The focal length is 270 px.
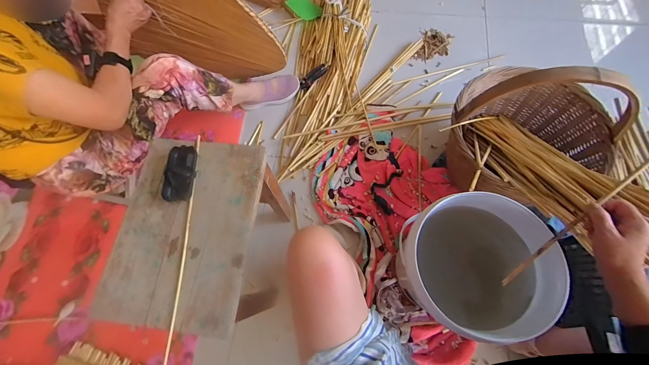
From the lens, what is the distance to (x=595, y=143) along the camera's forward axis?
2.583 ft

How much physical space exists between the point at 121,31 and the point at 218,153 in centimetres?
45.3

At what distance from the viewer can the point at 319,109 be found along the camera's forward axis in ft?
3.523

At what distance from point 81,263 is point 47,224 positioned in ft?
0.841

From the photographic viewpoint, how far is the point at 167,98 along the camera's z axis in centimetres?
73.5

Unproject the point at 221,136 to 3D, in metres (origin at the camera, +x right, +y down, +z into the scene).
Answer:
(-0.477, -0.215, 1.262)

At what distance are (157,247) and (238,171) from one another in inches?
7.84

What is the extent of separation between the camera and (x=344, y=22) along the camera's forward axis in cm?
119.6

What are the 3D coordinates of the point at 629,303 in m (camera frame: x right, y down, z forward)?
(0.433, 0.171, 0.387)

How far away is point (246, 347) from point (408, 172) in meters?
0.776

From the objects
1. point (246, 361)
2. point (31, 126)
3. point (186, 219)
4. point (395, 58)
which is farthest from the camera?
point (395, 58)

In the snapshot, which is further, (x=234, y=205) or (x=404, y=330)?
(x=404, y=330)

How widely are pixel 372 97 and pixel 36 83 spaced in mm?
961

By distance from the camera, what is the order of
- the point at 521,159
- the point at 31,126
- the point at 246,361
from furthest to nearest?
the point at 246,361, the point at 521,159, the point at 31,126

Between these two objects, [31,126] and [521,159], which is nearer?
[31,126]

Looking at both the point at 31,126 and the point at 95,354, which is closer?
the point at 31,126

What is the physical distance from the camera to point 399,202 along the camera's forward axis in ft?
3.054

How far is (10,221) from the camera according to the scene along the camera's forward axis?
40.80 inches

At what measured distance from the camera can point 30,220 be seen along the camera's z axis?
1021mm

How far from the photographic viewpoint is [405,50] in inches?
46.35

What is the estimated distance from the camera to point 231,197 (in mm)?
526

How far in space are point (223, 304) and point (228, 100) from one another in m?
0.637

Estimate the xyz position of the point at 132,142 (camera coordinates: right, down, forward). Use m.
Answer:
(-0.538, -0.113, 0.763)
